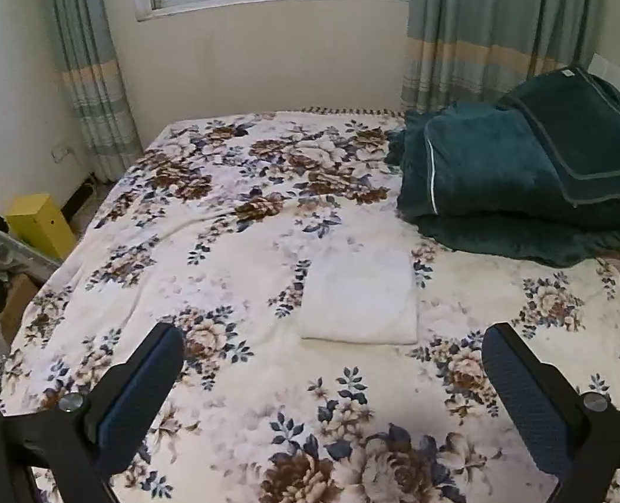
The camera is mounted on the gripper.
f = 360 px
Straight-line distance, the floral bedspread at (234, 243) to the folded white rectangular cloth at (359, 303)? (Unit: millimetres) ~397 millimetres
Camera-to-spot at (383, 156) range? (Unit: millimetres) ~1170 millimetres
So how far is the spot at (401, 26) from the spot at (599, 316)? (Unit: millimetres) ~1361 millimetres
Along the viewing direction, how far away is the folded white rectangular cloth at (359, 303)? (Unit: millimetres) ~737 millimetres
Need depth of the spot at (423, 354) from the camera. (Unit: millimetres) ~708 millimetres
